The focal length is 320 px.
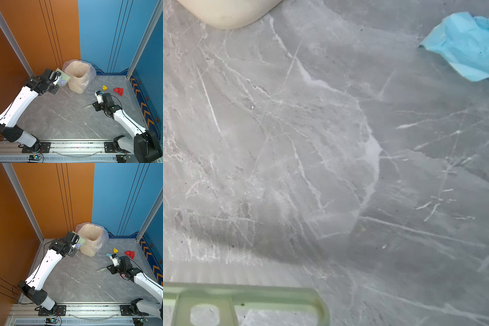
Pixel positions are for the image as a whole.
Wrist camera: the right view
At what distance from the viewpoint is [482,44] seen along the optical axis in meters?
0.255

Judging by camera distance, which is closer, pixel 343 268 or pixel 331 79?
pixel 343 268

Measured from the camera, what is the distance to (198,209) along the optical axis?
0.220 metres

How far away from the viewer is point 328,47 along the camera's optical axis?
26.5 centimetres

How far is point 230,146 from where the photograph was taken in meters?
0.237

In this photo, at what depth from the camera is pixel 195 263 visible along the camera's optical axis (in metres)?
0.202

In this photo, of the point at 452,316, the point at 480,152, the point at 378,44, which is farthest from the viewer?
the point at 378,44

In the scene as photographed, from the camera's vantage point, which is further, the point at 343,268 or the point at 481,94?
the point at 481,94

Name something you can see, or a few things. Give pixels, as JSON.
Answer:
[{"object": "brush", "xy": [201, 317]}]

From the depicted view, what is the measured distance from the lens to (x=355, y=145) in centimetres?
23.9

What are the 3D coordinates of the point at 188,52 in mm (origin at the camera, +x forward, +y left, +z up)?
(266, 119, 94)

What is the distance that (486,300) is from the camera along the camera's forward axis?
0.211 m

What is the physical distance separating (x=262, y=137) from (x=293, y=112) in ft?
0.095

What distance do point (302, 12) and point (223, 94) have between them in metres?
0.091

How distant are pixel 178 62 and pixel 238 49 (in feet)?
0.182

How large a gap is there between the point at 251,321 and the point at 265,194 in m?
0.079

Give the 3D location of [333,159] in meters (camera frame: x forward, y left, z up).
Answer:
(0.236, -0.003, 0.002)

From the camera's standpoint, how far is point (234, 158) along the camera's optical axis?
0.234 meters
